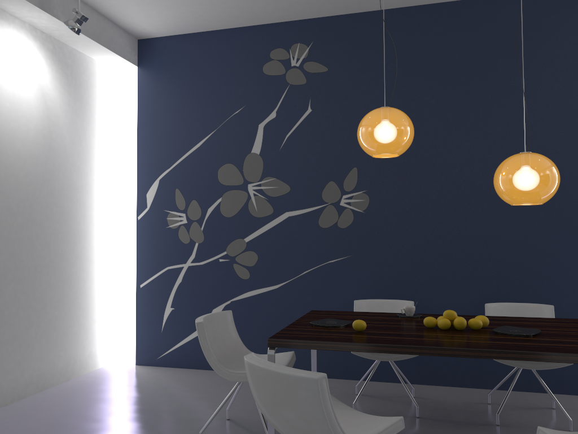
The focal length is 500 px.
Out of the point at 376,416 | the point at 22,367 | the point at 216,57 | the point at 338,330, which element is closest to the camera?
the point at 376,416

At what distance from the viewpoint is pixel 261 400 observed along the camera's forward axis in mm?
2166

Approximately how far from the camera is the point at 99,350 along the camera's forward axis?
5.20m

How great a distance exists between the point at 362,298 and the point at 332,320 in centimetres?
149

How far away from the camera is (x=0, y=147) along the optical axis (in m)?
4.02

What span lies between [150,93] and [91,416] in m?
3.25

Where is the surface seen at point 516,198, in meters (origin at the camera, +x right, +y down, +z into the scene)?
(1.31, -0.11, 2.89)

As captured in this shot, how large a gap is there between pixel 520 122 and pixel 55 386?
4798 millimetres

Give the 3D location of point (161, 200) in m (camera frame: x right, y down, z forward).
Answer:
(-1.35, -0.18, 5.29)

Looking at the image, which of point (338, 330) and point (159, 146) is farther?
point (159, 146)

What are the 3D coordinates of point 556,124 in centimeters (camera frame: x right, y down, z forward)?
(232, -80, 433)

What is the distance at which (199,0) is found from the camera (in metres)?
4.55

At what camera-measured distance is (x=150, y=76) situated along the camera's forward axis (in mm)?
5386

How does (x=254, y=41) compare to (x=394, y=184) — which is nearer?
(x=394, y=184)

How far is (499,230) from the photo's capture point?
4.42 meters

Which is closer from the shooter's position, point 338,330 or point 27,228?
point 338,330

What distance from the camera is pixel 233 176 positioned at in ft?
16.7

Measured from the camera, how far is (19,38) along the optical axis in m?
4.23

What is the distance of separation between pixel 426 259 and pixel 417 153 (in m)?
0.98

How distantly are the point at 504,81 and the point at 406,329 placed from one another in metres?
2.66

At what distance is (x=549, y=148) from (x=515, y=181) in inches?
71.6

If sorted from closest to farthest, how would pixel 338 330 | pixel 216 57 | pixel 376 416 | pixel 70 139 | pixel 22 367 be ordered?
1. pixel 376 416
2. pixel 338 330
3. pixel 22 367
4. pixel 70 139
5. pixel 216 57

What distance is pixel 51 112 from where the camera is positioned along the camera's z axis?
4573mm
